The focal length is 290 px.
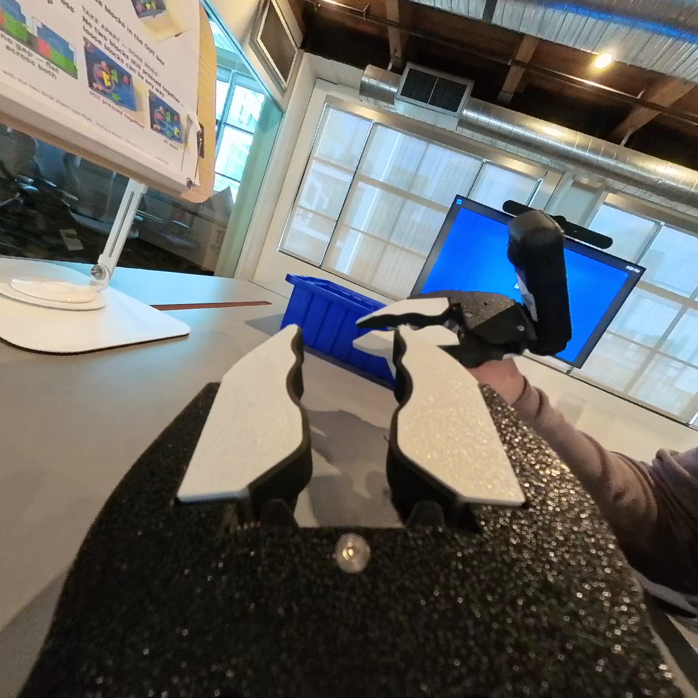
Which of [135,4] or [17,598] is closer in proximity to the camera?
[17,598]

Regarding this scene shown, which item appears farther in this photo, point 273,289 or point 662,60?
point 662,60

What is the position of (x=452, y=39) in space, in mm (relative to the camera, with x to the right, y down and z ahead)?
(1008, -3006, 2844)

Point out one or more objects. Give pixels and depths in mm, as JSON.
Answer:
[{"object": "printed sheet", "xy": [94, 56], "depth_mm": 257}]

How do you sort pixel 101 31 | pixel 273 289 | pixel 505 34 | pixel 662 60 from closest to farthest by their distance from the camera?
pixel 101 31 → pixel 273 289 → pixel 662 60 → pixel 505 34

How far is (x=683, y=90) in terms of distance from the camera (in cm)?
232.8

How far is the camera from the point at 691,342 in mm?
3610

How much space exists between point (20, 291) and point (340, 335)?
37.2cm

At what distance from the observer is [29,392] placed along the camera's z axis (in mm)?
186

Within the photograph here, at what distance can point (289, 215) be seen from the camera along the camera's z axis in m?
4.307

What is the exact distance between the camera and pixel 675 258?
11.522ft

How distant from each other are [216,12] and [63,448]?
12.453 ft

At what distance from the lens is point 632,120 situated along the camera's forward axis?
9.118 feet

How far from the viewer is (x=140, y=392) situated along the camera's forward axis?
8.97 inches

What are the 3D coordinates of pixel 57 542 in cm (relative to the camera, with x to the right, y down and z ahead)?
(-12.0, 8.0, 12.1)

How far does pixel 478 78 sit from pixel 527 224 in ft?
14.193

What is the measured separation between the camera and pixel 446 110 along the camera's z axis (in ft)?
9.567

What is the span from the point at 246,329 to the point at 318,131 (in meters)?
4.721
